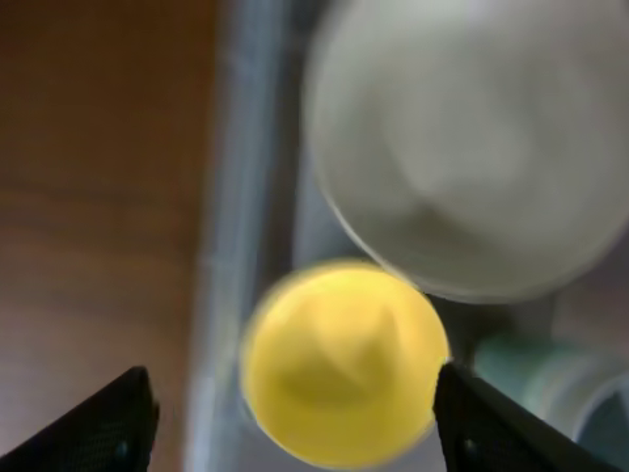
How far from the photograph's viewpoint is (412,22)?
0.269 m

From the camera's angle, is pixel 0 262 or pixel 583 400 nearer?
pixel 583 400

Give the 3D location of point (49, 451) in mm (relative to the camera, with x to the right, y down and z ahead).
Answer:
(-37, 30, 58)

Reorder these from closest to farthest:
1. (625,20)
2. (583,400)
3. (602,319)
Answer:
(583,400), (625,20), (602,319)

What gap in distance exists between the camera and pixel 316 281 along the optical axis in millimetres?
239

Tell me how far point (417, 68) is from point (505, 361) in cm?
19.5

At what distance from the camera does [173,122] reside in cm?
29.0

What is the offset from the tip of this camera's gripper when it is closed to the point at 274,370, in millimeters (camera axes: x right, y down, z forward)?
(-22, 52, 175)

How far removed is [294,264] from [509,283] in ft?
0.458

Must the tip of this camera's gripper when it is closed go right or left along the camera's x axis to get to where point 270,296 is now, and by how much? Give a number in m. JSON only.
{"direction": "left", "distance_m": 0.028}

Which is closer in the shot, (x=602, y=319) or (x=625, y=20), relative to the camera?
(x=625, y=20)

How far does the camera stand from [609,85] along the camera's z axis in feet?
0.837

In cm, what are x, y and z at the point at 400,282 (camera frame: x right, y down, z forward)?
(4.8, 2.6, 24.3)

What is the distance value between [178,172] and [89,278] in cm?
9.7

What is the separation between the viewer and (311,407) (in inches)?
10.95

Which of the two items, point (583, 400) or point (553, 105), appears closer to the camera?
point (583, 400)

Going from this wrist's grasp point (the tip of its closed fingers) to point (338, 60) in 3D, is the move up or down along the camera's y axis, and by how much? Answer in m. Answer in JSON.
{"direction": "up", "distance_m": 0.137}

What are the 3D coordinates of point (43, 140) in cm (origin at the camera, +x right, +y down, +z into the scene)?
(-18.5, -6.5, 28.2)

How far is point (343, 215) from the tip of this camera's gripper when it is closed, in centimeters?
14.1

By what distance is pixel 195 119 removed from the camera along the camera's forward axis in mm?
292

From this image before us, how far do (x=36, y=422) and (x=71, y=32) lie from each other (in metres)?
0.274

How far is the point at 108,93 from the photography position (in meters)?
0.284

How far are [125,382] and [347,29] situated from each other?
0.748ft

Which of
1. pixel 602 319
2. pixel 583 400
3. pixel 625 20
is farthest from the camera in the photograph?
pixel 602 319

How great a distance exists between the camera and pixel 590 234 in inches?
9.75

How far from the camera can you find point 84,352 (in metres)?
0.295

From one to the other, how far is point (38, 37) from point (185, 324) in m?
0.219
